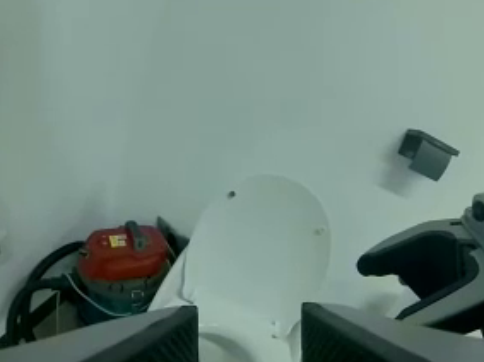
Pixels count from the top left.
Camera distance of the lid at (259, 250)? About 66.4 cm
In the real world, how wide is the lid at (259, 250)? About 35.9 cm
